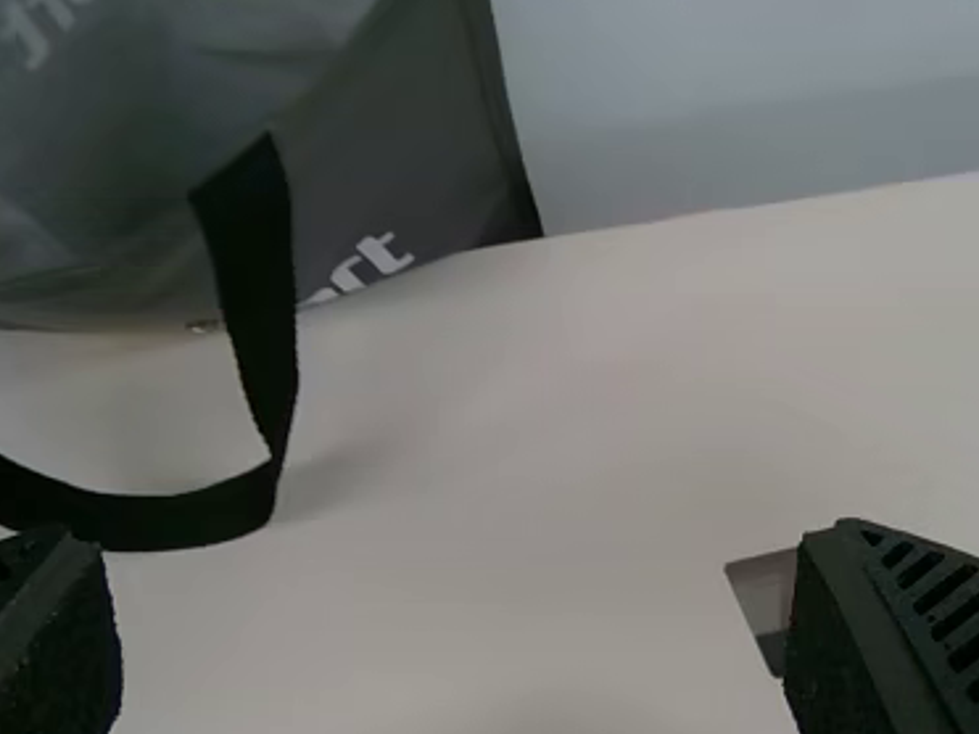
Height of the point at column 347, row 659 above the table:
0.0 centimeters
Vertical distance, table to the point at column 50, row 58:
6.0 centimeters
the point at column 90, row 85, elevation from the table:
3.7 centimeters
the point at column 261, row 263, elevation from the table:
16.0 centimeters
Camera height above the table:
35.7 centimeters
